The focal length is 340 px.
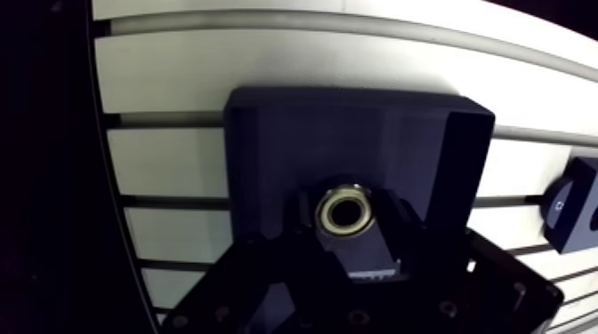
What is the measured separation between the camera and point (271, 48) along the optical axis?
0.153 metres

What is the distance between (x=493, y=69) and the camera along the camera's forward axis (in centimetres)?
15.9

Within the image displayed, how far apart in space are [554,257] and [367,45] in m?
0.265

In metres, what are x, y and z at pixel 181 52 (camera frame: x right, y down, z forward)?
(-0.050, -0.056, 0.151)

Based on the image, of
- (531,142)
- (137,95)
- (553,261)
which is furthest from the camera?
(553,261)

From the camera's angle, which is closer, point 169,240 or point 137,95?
point 137,95

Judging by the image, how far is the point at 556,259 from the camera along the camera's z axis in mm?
238

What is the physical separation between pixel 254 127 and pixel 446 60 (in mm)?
105

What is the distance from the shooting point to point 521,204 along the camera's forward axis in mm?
206

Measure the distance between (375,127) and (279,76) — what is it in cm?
5.4

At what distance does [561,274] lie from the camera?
24.9 cm

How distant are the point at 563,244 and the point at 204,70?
279 millimetres

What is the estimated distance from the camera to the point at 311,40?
152mm

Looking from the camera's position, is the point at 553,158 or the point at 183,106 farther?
the point at 553,158

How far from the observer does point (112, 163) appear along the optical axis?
0.584 feet

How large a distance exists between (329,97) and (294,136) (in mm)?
31

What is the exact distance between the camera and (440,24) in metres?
0.148

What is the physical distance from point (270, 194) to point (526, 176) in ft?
0.571

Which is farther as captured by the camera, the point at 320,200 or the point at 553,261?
the point at 553,261

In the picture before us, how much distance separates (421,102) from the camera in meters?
0.147

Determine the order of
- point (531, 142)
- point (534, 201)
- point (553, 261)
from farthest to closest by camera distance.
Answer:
point (553, 261) → point (534, 201) → point (531, 142)

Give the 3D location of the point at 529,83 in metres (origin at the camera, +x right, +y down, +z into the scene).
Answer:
(0.147, -0.052, 0.162)

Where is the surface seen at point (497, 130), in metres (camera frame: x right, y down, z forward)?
(0.133, -0.025, 0.184)
